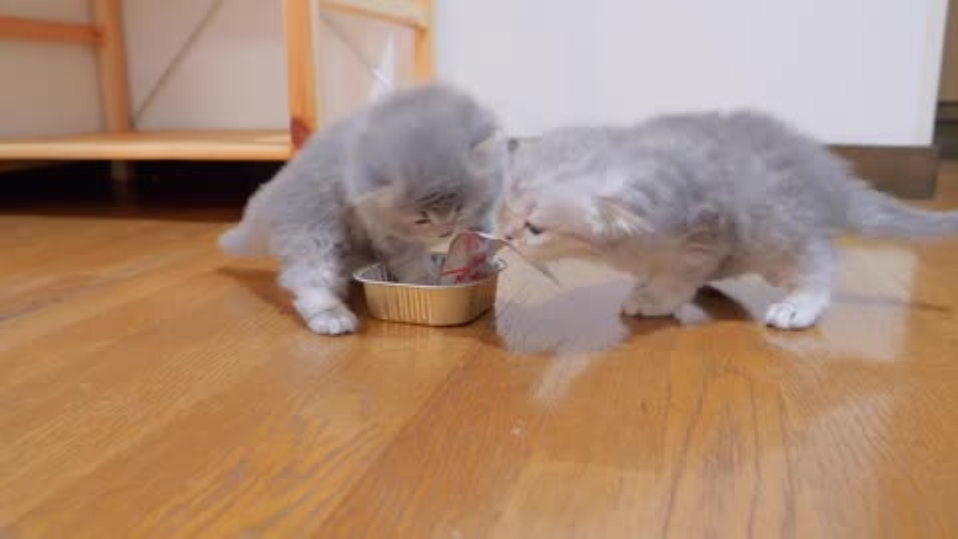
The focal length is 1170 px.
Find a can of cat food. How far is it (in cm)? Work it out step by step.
Pixel: (432, 296)
Edge pixels: (366, 298), (495, 292)
Apparent span = sqrt((495 - 366)^2 + (298 - 292)^2) = 129 px
Physical span ≈ 8.5 cm
Distance from the camera = focal length * physical span / apparent span = 1170 * 8.5 / 129 = 77.1 cm
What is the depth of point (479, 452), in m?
0.587
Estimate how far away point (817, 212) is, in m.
0.759
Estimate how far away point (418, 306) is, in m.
0.765
